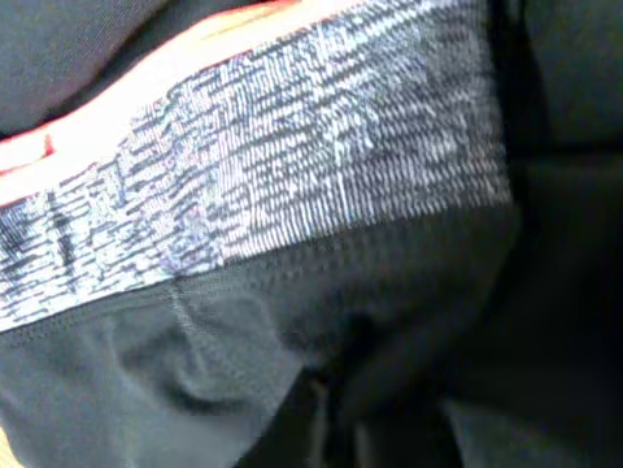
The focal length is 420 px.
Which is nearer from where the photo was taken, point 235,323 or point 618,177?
point 618,177

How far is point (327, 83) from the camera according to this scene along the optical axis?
0.276 feet

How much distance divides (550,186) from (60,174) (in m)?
0.13

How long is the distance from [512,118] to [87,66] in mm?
112

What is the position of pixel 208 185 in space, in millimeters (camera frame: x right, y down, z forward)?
(-24, -11, 101)

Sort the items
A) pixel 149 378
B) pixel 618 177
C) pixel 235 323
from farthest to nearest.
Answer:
pixel 149 378 → pixel 235 323 → pixel 618 177

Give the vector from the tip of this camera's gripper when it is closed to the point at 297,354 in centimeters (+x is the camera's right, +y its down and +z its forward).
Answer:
(-0.9, -0.7, 0.1)

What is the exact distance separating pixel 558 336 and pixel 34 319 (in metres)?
0.15

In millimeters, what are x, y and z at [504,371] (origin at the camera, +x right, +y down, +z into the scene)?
(42, 30, 88)

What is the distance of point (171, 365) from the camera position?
129 mm

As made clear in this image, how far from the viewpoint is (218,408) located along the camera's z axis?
0.408 ft

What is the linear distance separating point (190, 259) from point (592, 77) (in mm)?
98

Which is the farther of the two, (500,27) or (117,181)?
(117,181)

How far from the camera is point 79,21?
0.381ft

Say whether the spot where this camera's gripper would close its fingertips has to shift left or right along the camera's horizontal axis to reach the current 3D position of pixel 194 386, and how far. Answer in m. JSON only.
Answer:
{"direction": "left", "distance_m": 0.041}

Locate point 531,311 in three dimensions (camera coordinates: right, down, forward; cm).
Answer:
(4.6, 1.6, 8.5)

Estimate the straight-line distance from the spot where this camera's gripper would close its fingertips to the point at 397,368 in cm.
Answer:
1.5

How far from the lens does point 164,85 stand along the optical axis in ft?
0.35

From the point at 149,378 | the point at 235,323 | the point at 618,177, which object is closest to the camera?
the point at 618,177

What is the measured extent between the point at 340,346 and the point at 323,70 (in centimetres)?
5.8

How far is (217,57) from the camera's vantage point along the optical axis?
0.10 metres

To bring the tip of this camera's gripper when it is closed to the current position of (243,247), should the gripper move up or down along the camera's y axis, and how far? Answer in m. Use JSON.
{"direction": "up", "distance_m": 0.031}

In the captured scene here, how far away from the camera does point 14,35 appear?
12.6 cm

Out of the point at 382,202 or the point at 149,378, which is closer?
the point at 382,202

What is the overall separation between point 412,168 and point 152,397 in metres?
0.11

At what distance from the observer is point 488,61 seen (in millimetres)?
78

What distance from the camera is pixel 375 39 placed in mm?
80
